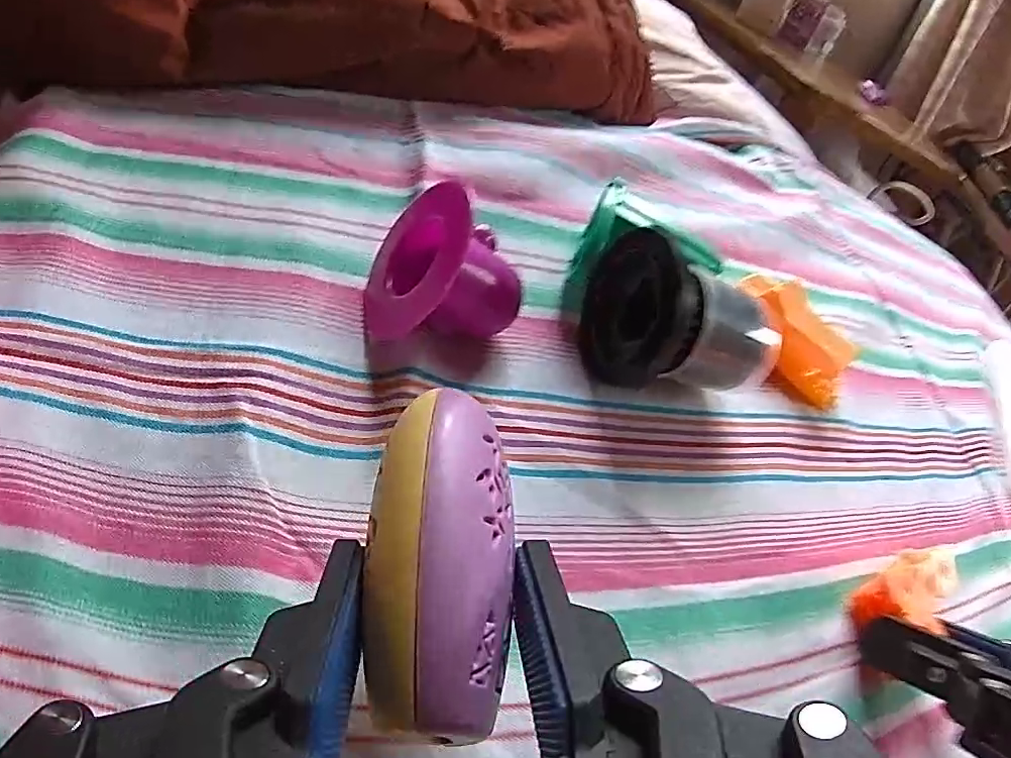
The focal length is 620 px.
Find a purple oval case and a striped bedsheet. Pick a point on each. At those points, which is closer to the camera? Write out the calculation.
Purple oval case: pixel (439, 575), depth ≈ 9.1 cm
Striped bedsheet: pixel (149, 393), depth ≈ 16.6 cm
Comparison: 9.1 < 16.6
Closer: purple oval case
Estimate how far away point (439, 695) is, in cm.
8.8
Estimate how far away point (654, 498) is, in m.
0.19
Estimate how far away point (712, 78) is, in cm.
47.6
